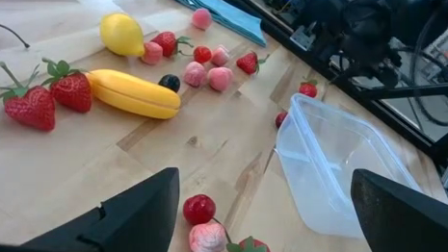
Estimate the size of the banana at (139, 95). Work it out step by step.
Actual span ≈ 10.1 cm
Edge pixels: (89, 79), (178, 109)
Apparent span = sqrt((178 - 89)^2 + (109 - 79)^2) = 94 px
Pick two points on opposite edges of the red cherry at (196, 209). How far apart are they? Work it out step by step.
Actual span ≈ 2.9 cm
Edge pixels: (183, 209), (215, 209)
Apparent span = 215 - 183 = 32 px
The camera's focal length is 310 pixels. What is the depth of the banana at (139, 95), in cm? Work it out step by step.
Distance = focal length * actual span / apparent span = 310 * 10.1 / 94 = 33.3 cm
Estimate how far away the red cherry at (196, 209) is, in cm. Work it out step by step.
Distance = focal length * actual span / apparent span = 310 * 2.9 / 32 = 28.1 cm
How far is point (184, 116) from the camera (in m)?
0.41
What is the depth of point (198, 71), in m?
0.47
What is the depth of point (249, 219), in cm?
34.5
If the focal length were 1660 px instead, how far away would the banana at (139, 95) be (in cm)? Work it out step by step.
Distance = focal length * actual span / apparent span = 1660 * 10.1 / 94 = 178.4 cm
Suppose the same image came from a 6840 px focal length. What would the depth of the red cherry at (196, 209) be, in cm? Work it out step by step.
Distance = focal length * actual span / apparent span = 6840 * 2.9 / 32 = 619.9 cm
